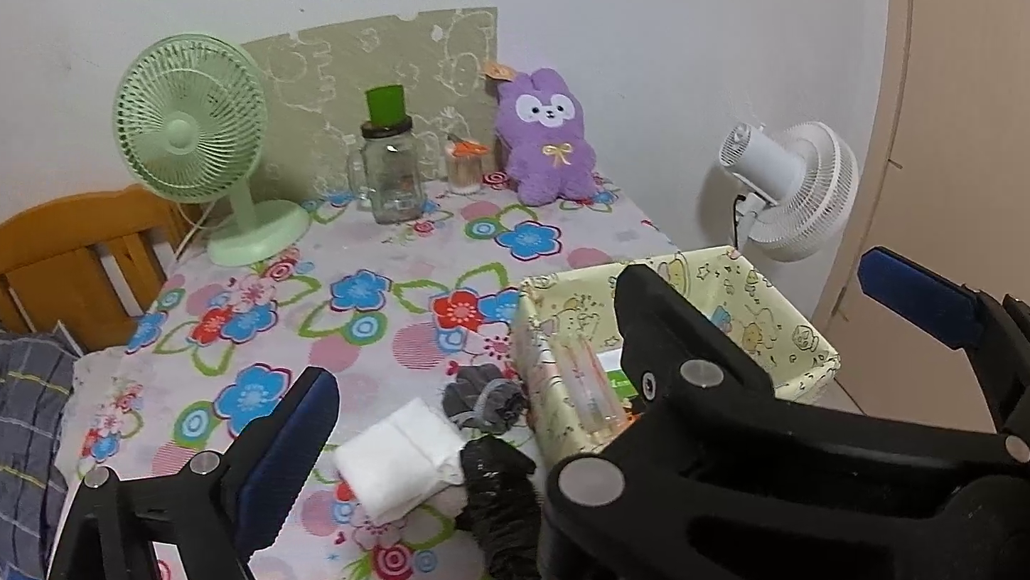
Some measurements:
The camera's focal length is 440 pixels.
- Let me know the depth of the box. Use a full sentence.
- The box is at a depth of 356 mm.
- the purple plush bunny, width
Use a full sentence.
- The width across the purple plush bunny works out to 117 mm.
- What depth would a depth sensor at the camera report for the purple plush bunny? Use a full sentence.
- The purple plush bunny lies at roughly 622 mm from the camera.
